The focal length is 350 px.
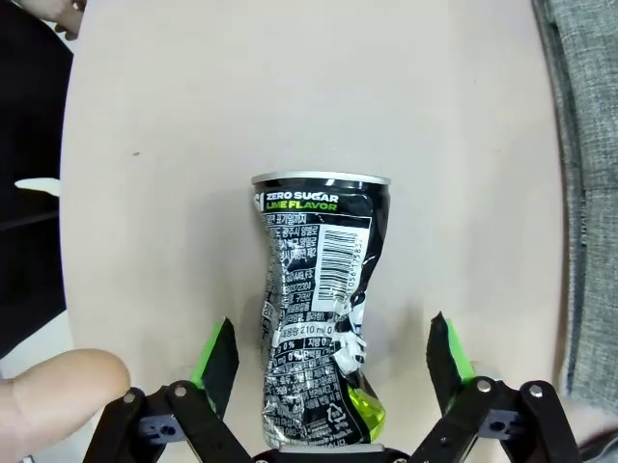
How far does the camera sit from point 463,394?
0.092 metres

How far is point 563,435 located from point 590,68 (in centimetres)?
18.0

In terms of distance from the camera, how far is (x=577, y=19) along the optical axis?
0.421ft

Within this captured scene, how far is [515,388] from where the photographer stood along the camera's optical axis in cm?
17.2

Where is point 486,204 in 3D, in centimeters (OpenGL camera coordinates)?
(8.8, 1.7, -16.3)

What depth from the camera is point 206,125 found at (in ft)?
0.488

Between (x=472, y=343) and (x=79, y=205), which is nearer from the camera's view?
(x=79, y=205)

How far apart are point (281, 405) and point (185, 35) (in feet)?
0.557

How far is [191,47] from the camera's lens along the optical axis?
0.145m

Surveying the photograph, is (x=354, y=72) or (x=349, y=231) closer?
(x=349, y=231)

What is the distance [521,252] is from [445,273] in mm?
49

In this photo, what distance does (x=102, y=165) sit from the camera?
5.71 inches

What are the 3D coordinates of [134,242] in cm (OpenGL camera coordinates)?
(-8.3, -0.2, -14.9)

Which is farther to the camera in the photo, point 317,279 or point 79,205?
point 79,205

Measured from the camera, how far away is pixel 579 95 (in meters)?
0.144

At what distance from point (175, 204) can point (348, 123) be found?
87 mm

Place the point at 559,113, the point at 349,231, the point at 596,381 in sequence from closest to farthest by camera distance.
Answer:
1. the point at 349,231
2. the point at 596,381
3. the point at 559,113

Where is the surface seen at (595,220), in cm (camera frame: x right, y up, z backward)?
(15.4, 0.9, -14.7)

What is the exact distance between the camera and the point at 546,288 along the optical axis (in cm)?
17.0

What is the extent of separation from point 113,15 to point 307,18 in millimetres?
106

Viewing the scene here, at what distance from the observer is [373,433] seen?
0.394ft

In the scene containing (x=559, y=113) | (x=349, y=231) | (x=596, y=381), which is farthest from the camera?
(x=559, y=113)

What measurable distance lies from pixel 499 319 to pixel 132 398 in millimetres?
174
